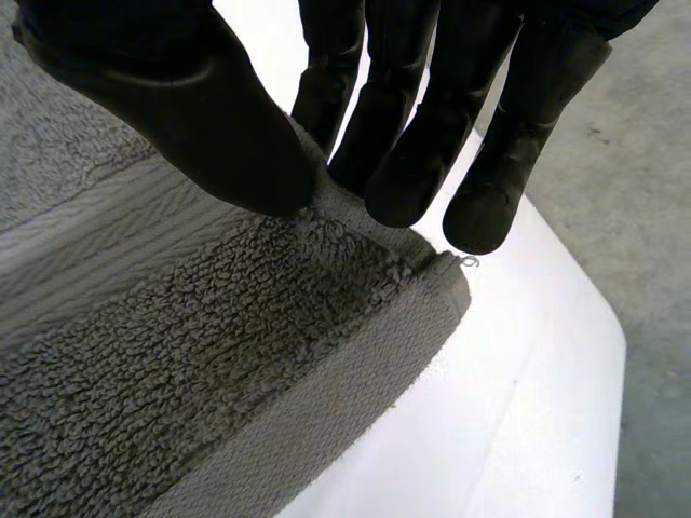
Between the point at x=509, y=342 and the point at x=656, y=299, the greater distance from the camera belongs to the point at x=656, y=299.
Depth-wise, of the point at x=609, y=195 and the point at x=419, y=421, the nearer is the point at x=419, y=421.
The point at x=605, y=199 appears at a camera distance of 516 mm.
The depth gap between the point at x=503, y=455 and the farther point at x=594, y=451 is 77 mm.
The distance separating the point at x=503, y=455 and the point at x=419, y=421 is roughly 80 mm.
The point at x=605, y=199 lies at a distance from the point at x=656, y=299 of about 142 mm.
